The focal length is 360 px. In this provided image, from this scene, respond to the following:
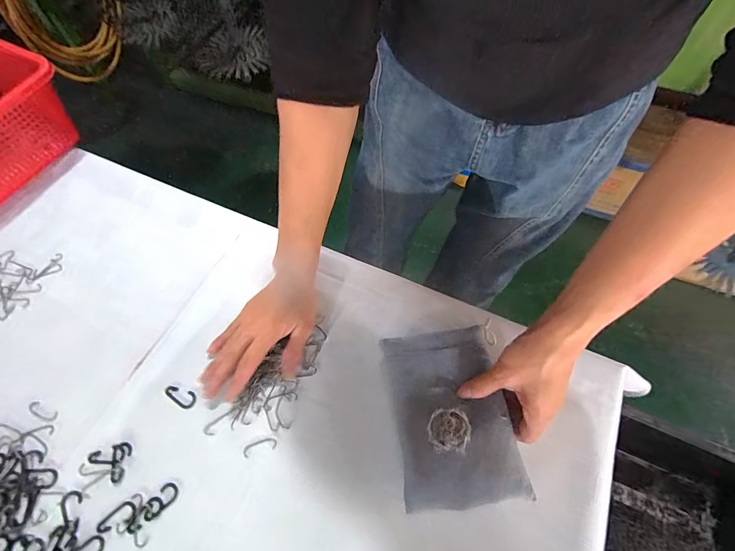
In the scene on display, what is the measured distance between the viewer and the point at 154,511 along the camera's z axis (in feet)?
1.087

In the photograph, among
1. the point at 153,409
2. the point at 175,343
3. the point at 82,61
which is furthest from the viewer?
the point at 82,61

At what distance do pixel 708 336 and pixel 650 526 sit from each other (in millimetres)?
839

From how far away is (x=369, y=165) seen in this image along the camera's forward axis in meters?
0.565

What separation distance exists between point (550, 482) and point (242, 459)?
30.1 centimetres

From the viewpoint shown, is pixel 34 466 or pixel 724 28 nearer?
pixel 34 466

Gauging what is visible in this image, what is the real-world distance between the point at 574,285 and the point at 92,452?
482mm

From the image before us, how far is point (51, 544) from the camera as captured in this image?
0.314 m

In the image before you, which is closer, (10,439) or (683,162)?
(683,162)

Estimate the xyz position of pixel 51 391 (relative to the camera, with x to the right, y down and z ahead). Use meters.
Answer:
(-0.348, 0.128, 0.375)

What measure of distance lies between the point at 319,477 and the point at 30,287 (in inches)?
16.84

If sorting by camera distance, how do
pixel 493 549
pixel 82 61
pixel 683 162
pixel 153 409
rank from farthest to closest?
pixel 82 61
pixel 153 409
pixel 493 549
pixel 683 162

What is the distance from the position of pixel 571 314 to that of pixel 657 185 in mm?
111

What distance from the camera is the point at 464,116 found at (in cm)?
44.5

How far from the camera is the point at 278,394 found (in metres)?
0.388

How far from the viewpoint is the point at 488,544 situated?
1.099ft

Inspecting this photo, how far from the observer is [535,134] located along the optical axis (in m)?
0.434

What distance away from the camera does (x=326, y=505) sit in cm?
34.7

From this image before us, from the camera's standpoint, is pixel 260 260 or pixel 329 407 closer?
pixel 329 407

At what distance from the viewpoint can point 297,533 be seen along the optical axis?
335 mm

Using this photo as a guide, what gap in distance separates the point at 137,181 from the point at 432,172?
0.440 meters

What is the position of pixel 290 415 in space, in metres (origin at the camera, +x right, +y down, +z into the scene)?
(-0.083, 0.149, 0.380)

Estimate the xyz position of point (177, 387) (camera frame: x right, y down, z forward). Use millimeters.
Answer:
(-212, 124, 389)
